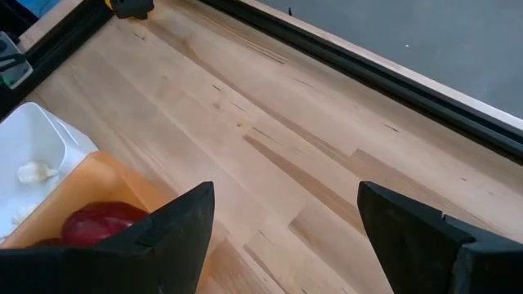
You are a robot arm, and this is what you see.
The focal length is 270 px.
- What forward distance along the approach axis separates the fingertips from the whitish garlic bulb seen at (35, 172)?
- 23.1 cm
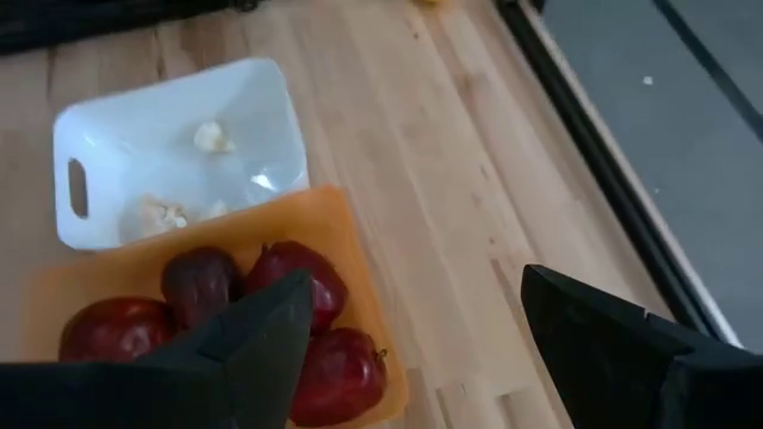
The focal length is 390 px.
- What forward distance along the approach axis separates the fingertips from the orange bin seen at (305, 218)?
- 22.6 cm
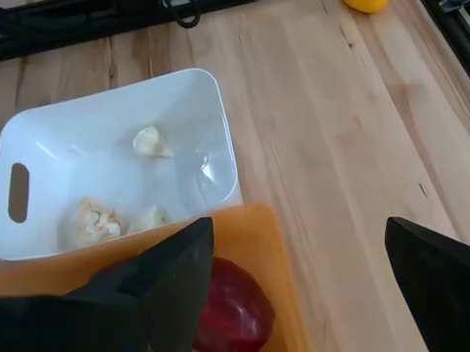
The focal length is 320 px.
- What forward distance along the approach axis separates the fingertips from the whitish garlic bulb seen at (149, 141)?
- 22.1 cm
